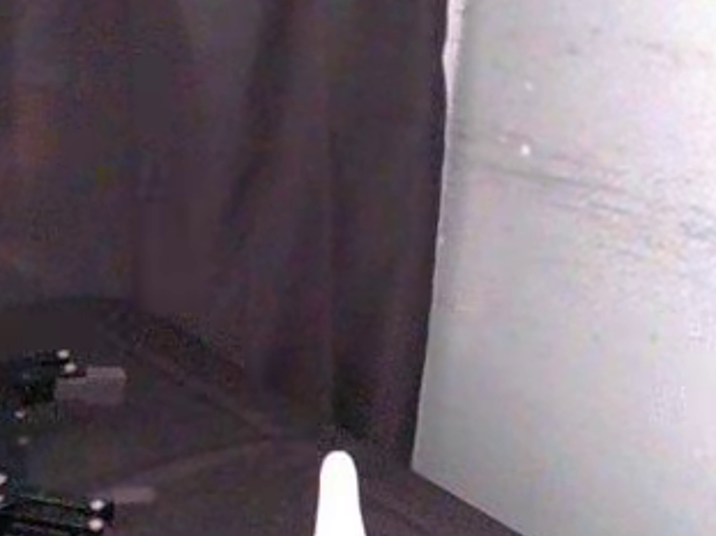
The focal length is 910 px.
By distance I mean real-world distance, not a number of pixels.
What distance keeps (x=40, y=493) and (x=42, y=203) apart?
523 millimetres

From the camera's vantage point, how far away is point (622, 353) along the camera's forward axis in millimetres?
847

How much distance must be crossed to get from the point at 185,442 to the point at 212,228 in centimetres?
32.6

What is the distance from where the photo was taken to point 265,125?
2.949ft

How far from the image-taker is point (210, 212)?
0.913 metres

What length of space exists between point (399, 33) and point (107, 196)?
327 mm

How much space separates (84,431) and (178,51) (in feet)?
1.264

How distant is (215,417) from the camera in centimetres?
68.1

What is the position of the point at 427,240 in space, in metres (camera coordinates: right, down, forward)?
(0.069, -0.028, 0.940)

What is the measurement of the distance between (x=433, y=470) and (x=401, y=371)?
0.135 metres

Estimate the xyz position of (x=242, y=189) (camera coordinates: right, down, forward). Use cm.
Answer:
(-11.8, -7.9, 91.4)

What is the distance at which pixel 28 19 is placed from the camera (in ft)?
2.546

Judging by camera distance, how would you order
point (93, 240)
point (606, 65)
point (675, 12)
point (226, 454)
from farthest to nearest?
1. point (93, 240)
2. point (606, 65)
3. point (675, 12)
4. point (226, 454)

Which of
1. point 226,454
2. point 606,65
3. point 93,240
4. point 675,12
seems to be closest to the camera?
point 226,454

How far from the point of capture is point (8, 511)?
1.196ft

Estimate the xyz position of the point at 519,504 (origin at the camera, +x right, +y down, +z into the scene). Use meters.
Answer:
(0.166, 0.246, 0.955)

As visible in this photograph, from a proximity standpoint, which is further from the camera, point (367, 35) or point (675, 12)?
point (367, 35)

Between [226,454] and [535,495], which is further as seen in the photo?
[535,495]

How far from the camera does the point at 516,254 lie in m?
0.913

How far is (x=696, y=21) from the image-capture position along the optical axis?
75.6cm

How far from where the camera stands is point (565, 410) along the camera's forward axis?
2.947ft

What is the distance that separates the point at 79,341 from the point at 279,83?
0.315m

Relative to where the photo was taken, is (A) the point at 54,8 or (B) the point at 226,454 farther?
(A) the point at 54,8
